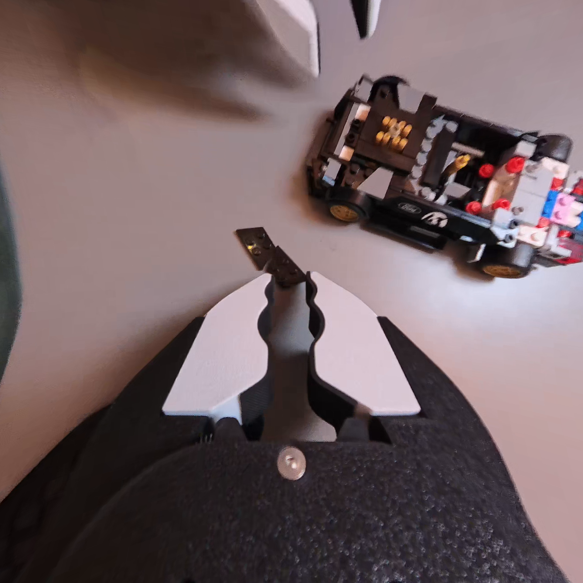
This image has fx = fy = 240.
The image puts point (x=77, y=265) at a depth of 16.2 cm.
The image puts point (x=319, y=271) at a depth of 15.7 cm.
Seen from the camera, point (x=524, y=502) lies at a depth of 14.1 cm.
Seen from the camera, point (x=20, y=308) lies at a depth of 16.0 cm.
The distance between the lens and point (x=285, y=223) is 16.0 cm.
